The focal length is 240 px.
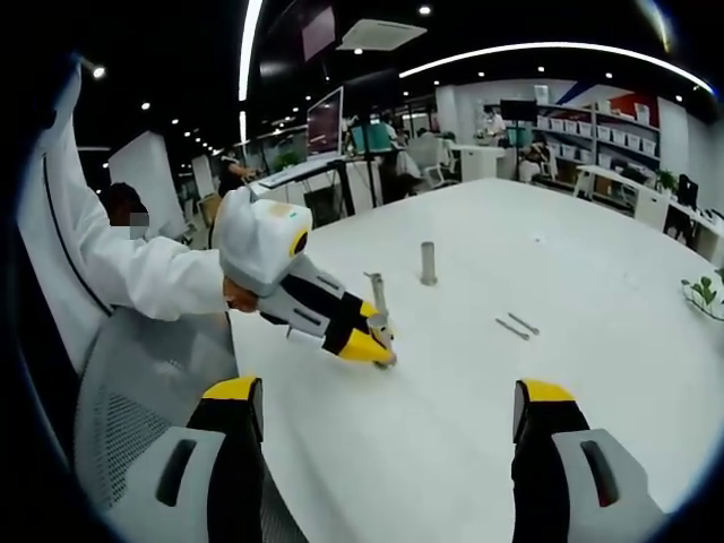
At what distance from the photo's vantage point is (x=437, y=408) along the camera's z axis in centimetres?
19.5

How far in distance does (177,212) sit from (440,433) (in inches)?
190.99

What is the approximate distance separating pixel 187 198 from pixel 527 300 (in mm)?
5790

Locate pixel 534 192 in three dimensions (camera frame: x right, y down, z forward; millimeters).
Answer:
(622, -331, 759)

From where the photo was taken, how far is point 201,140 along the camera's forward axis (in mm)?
3483

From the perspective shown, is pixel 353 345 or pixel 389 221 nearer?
pixel 353 345

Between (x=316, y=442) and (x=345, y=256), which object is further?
(x=345, y=256)

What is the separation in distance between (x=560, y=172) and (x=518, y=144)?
164.1 centimetres

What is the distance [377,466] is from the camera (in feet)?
0.507

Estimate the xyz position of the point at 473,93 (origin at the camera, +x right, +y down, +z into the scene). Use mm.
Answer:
(2290, -4351, 4117)

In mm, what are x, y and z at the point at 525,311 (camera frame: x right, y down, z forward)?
(200, 47, 277)

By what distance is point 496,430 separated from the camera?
0.530 ft

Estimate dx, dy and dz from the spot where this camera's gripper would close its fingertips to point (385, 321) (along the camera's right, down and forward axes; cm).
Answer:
(0.4, -2.1, 9.2)

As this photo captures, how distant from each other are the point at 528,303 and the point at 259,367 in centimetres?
37.1

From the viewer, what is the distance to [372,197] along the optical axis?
6.648 ft

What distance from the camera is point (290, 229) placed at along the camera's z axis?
6.77 inches

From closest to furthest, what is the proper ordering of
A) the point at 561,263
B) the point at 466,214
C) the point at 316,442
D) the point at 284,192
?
the point at 316,442 < the point at 561,263 < the point at 466,214 < the point at 284,192

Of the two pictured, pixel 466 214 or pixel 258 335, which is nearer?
pixel 258 335

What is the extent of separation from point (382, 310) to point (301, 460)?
0.208 meters

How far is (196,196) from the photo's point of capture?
390.8 cm

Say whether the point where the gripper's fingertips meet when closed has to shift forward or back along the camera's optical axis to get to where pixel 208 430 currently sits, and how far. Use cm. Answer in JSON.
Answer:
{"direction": "back", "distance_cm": 4.9}

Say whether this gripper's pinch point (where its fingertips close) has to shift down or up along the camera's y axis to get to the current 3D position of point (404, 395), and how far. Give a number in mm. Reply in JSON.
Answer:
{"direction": "down", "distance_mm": 54}

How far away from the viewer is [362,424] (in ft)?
0.630

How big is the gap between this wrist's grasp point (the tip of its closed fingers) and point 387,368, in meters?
0.127

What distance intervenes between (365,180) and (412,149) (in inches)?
35.03

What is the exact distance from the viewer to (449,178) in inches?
131.65

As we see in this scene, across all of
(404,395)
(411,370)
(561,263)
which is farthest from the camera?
(561,263)
